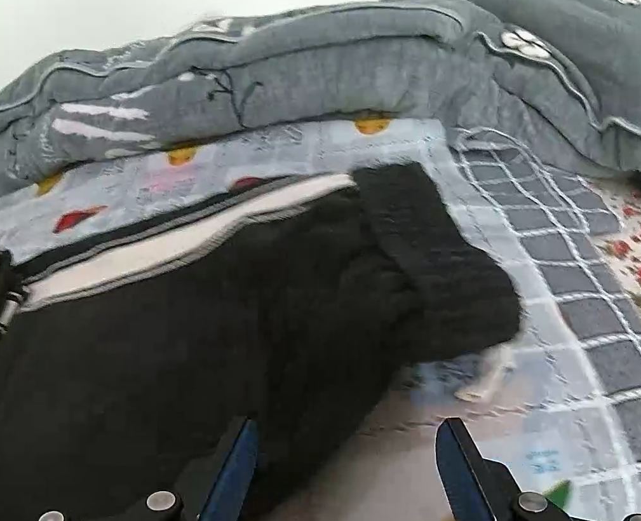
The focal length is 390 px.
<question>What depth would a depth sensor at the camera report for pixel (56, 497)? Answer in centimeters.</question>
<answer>12.5 centimetres or so.</answer>
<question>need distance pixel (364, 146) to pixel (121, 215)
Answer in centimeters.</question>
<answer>About 28.2 centimetres.</answer>
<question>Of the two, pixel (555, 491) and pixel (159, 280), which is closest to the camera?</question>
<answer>pixel (555, 491)</answer>
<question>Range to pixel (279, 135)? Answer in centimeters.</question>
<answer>About 47.5 centimetres.</answer>
